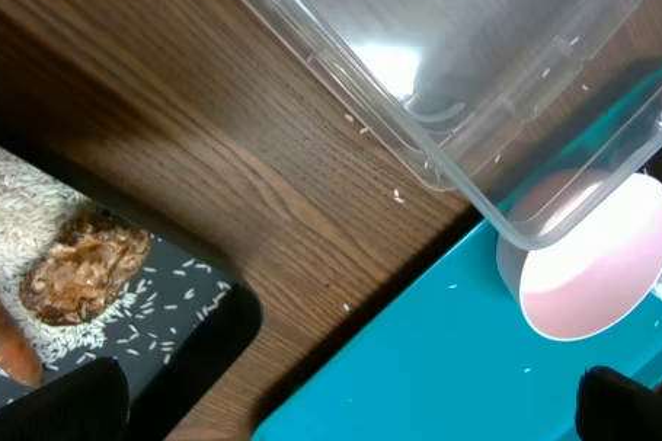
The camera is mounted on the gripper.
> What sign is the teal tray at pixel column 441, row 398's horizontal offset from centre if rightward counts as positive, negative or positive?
positive
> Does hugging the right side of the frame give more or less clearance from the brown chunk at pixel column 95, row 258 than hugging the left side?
more
